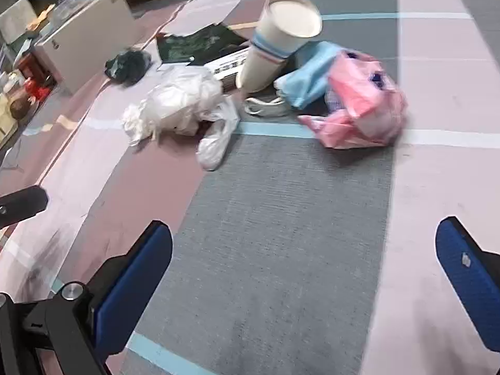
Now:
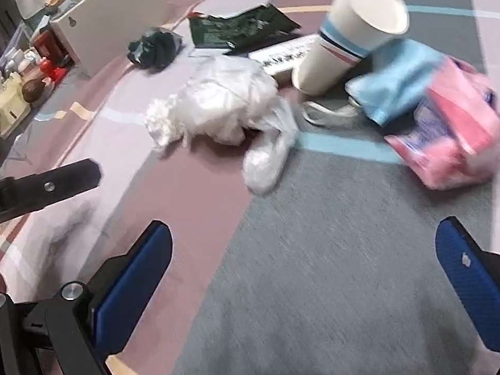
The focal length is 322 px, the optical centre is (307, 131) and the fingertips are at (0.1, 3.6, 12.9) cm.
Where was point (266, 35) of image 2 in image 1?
[219, 48]
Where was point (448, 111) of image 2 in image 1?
[341, 90]
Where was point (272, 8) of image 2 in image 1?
[222, 25]
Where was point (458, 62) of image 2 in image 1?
[353, 54]
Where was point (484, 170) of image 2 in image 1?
[381, 135]
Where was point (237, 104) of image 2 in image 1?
[191, 101]
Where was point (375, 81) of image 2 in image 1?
[294, 75]
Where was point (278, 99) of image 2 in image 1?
[223, 96]
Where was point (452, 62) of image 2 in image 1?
[344, 54]
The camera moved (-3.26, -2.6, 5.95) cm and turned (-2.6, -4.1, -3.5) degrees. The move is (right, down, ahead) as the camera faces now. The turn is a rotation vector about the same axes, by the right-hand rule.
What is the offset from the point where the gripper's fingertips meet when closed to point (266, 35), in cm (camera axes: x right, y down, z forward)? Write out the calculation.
Match in image 1: (219, 48)
Lens distortion: too large to triangulate
Depth ≈ 32.7 cm
Right of the camera ≈ -4.3 cm
Down from the camera ≈ -10.2 cm
Offset = (right, down, depth) − fingertips = (-4.3, -10.2, 32.7) − (0.1, 3.6, 12.9) = (-4.4, -13.8, 19.8) cm
Is that point where the fingertips would close? no
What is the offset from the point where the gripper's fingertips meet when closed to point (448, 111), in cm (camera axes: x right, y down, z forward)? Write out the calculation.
Match in image 1: (341, 90)
Lens distortion: too large to triangulate
Depth ≈ 15.5 cm
Right of the camera ≈ 7.3 cm
Down from the camera ≈ -1.1 cm
Offset = (right, down, depth) − fingertips = (7.3, -1.1, 15.5) − (0.1, 3.6, 12.9) = (7.2, -4.7, 2.6) cm
Is that point where the fingertips would close? no
